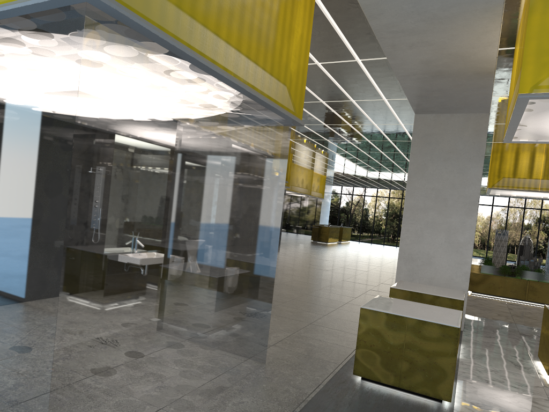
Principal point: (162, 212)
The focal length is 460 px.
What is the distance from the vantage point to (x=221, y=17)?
4.83m

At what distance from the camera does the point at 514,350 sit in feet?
32.6

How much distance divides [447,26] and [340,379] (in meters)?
5.43

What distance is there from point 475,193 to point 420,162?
1.44 metres

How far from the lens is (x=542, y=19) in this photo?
5.39 metres

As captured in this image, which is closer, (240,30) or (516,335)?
(240,30)

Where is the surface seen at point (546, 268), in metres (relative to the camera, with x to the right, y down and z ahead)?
(15.55, 2.25, 18.57)

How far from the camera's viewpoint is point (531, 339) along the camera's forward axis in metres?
11.1

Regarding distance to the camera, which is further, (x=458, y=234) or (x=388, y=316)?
(x=458, y=234)

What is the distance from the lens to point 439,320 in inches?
258

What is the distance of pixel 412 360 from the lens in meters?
6.57

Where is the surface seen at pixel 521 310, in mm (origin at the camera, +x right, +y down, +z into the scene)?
(11998, 3259, 15325)

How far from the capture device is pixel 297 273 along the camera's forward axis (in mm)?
18703

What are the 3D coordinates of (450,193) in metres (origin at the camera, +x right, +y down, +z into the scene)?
(7.22, -0.49, 11.52)

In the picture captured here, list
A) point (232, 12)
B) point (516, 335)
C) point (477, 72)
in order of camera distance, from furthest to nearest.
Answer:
point (516, 335) > point (477, 72) > point (232, 12)

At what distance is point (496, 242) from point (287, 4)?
61.0 feet

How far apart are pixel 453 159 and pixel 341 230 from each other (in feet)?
115

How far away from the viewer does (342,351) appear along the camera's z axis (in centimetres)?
849

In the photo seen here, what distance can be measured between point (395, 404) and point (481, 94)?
23.3 ft

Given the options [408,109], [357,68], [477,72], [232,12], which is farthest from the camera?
[408,109]

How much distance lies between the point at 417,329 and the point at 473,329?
21.8 ft

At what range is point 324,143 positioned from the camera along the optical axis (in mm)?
21936

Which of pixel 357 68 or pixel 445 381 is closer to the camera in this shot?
pixel 445 381
